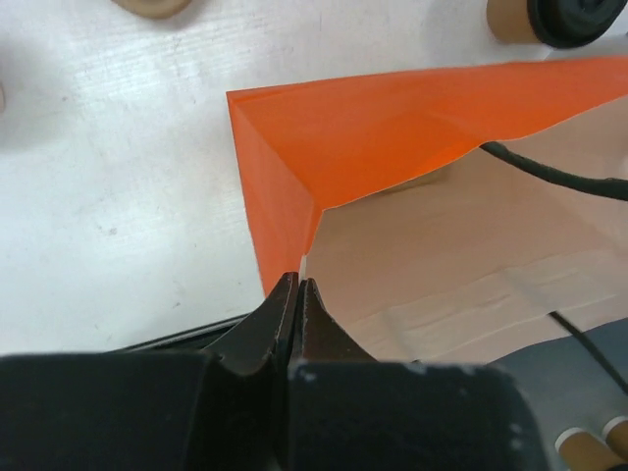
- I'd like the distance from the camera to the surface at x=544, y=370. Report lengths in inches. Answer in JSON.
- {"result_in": 24.2}
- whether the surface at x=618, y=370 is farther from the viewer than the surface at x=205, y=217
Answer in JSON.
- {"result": true}
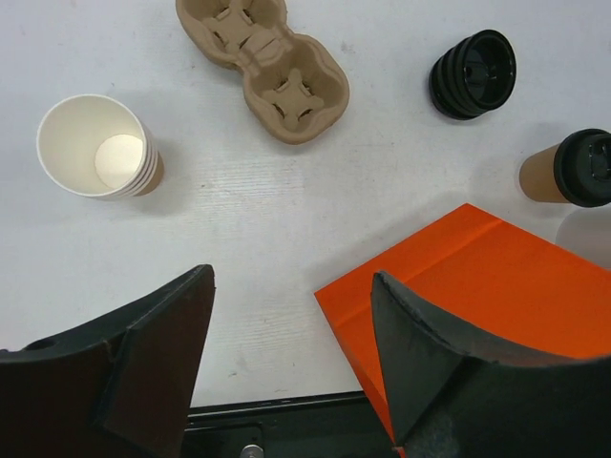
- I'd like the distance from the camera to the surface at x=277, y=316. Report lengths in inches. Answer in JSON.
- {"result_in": 18.4}
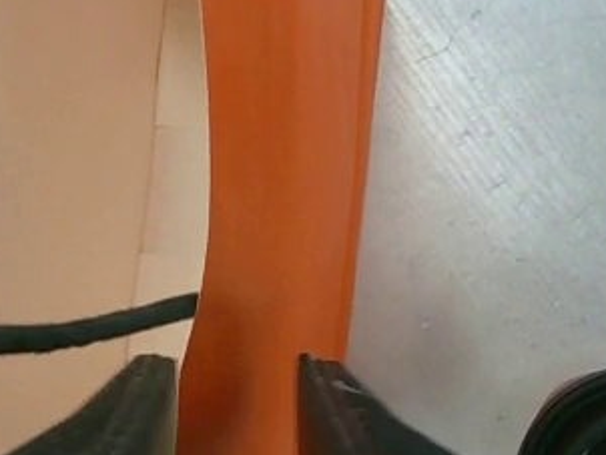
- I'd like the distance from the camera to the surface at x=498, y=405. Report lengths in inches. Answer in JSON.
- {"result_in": 14.3}
